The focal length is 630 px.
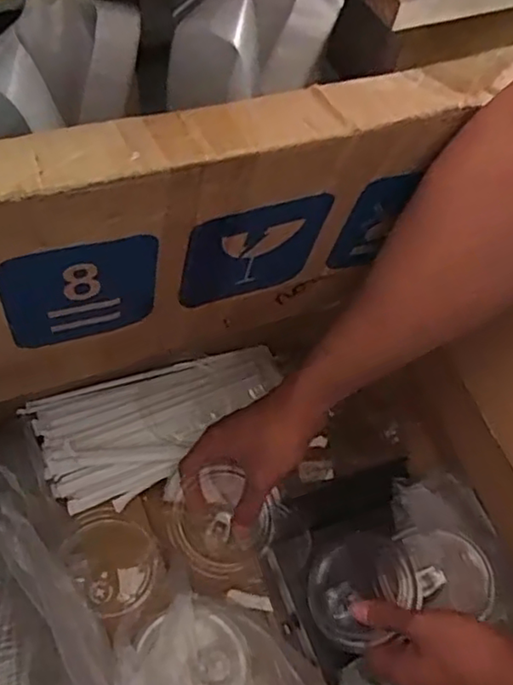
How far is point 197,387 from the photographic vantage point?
61.6cm

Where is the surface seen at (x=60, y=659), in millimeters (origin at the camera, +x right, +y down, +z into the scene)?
(-151, 246, 462)

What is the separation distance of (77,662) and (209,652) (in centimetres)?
10.8

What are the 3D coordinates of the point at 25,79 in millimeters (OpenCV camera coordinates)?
(-117, -133, 312)

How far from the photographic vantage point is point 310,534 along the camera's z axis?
580 mm

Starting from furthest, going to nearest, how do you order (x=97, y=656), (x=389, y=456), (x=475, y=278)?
(x=389, y=456), (x=97, y=656), (x=475, y=278)

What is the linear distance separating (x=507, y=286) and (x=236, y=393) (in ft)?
1.024

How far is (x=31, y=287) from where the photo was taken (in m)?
0.329

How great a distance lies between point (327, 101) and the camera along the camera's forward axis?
33.5cm

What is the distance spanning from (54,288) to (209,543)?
306mm

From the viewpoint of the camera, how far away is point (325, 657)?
54.5cm

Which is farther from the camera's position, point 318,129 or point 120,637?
point 120,637

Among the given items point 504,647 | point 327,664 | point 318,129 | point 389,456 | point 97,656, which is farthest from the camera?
point 389,456

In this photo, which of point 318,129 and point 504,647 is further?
point 504,647

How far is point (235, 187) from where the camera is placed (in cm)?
32.1

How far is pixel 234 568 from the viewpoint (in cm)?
54.6

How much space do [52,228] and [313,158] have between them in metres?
0.135

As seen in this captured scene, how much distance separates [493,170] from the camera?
12.72 inches

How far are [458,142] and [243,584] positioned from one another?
0.408 meters

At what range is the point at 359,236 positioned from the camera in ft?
1.390

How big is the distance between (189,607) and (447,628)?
0.194 metres

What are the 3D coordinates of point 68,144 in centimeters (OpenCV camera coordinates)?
(-9.0, -9.4, 29.4)

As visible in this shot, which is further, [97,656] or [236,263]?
[97,656]
